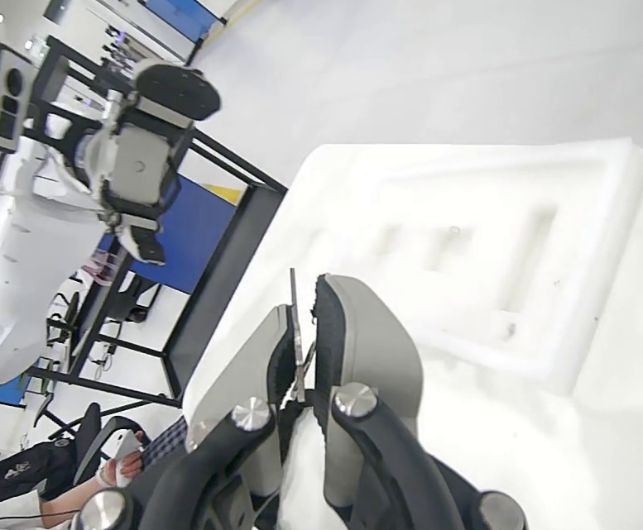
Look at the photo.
(1) I want to know how far the white foam tray seen at [596, 231] is from the camera.
Solution: 0.302 m
(2) Can you tell how far the spot at pixel [381, 327] is from the camera?
Solution: 0.102 m
(3) Tell me the distance from the viewpoint to the spot at pixel [530, 483].
Solution: 0.286 m
